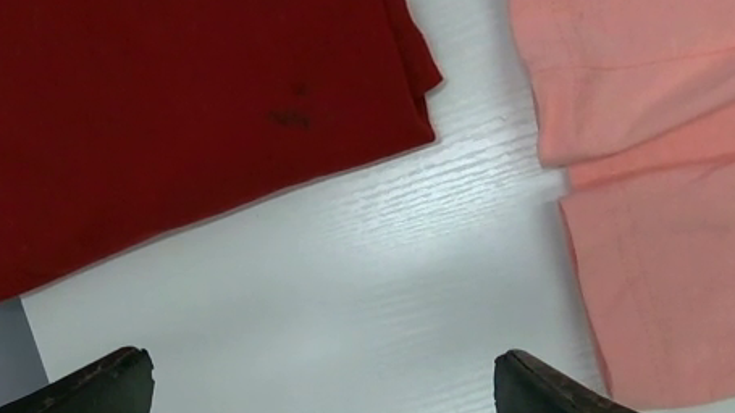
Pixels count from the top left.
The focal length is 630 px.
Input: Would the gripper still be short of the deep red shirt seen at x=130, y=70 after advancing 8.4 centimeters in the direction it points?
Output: yes
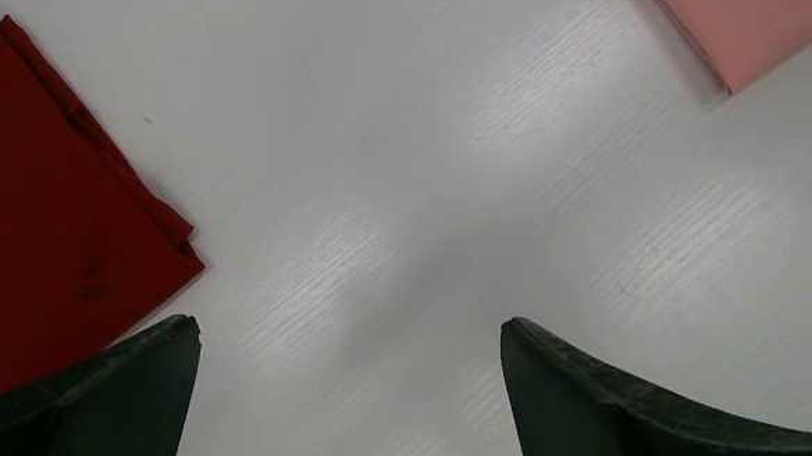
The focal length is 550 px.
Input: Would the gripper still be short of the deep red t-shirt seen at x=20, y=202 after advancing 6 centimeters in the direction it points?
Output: yes
